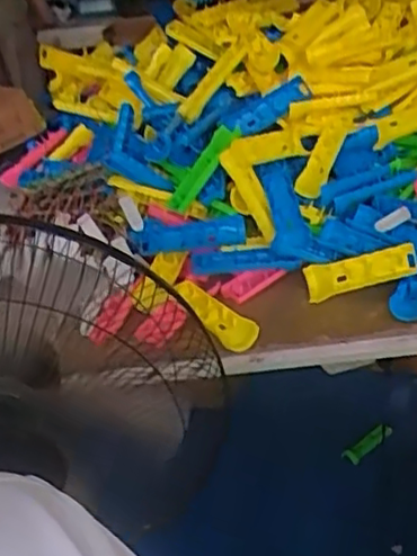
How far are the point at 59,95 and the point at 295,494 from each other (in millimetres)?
1131

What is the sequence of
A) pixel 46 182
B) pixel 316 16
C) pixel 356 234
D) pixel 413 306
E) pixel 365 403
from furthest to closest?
pixel 365 403, pixel 316 16, pixel 46 182, pixel 356 234, pixel 413 306

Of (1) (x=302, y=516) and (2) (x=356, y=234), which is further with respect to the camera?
(1) (x=302, y=516)

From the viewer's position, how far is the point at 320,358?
3.375ft

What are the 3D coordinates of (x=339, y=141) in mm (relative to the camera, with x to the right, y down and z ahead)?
(225, -229, 1277)

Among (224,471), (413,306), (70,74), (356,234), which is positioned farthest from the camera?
(224,471)

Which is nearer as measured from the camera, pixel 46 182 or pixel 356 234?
pixel 356 234

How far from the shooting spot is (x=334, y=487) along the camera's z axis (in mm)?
1859

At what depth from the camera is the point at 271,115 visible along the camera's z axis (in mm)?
1323

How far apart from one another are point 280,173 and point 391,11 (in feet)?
1.753

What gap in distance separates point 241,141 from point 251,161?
0.036m

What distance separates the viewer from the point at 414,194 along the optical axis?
49.45 inches

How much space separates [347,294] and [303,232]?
13.4 cm

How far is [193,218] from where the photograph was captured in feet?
4.057

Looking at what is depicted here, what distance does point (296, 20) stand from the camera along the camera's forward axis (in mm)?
1506

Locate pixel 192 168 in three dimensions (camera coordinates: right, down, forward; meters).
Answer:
(-0.024, -0.177, 1.254)

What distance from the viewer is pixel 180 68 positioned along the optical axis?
159.5 cm

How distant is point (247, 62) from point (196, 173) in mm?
342

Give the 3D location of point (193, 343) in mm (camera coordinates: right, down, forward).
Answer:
(-14, 65, 724)

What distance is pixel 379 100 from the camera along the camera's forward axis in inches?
52.43

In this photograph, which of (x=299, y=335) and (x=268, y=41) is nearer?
(x=299, y=335)

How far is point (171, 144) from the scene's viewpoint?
129.0 centimetres

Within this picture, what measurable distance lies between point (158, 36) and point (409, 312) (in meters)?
0.912
